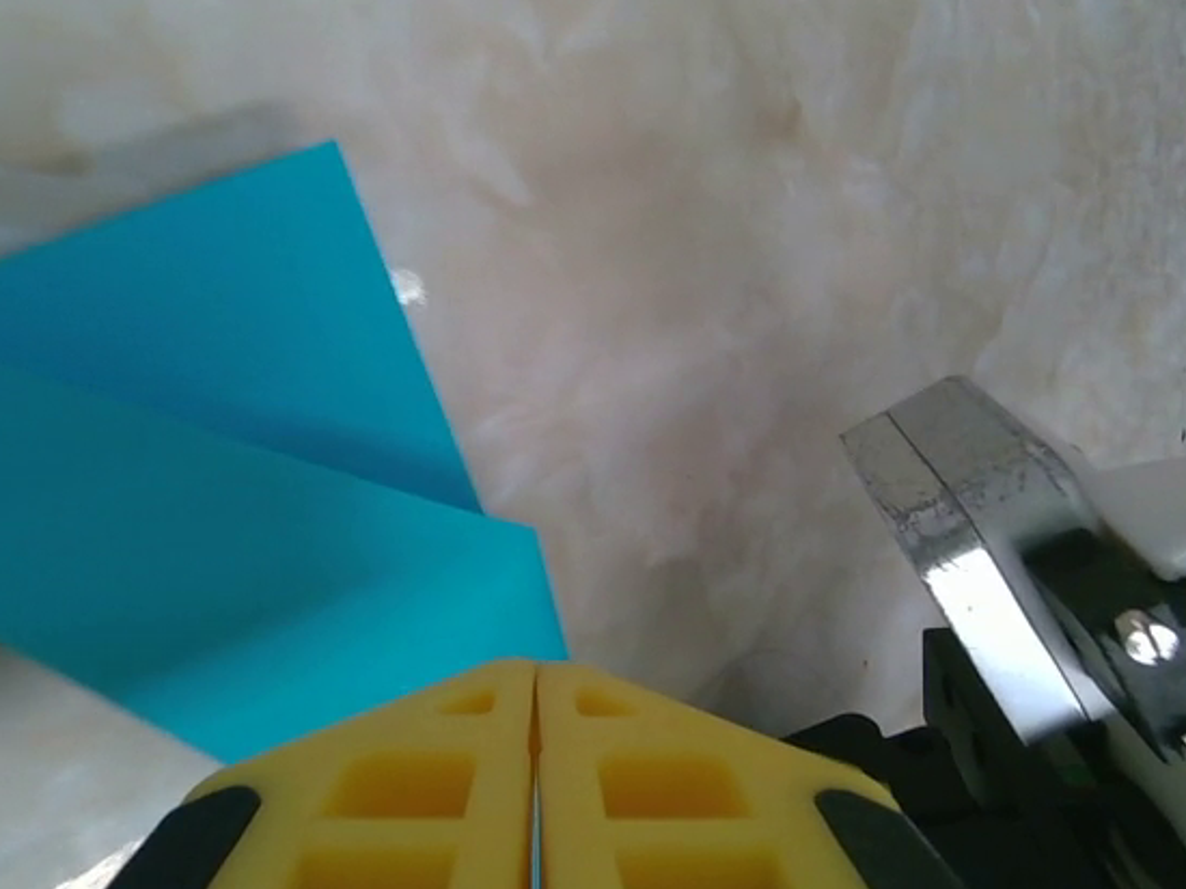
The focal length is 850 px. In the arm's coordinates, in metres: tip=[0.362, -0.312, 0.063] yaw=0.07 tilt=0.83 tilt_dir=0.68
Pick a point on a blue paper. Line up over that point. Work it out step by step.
Blue paper: pixel (184, 605)
Spot straight below the gripper: (364, 624)
Gap right in the picture ~ -0.025 m
Gap up in the picture ~ 0.007 m
Picture right, in the arm's axes = (cos(yaw), sin(yaw)) = (cos(0.07), sin(0.07)) = (0.998, 0.070)
Picture up, in the arm's axes = (-sin(yaw), cos(yaw)) = (-0.070, 0.998)
Move = gap right * picture right + gap up * picture up = -0.025 * (0.998, 0.070) + 0.007 * (-0.070, 0.998) = (-0.025, 0.005) m
Goal = tip + move = (0.362, -0.312) + (-0.025, 0.005) = (0.337, -0.307) m
Length of the move = sqrt((-0.025)**2 + 0.005**2) = 0.025 m
Lined up to begin with (within 0.02 m)? 0.025 >= 0.02, so no
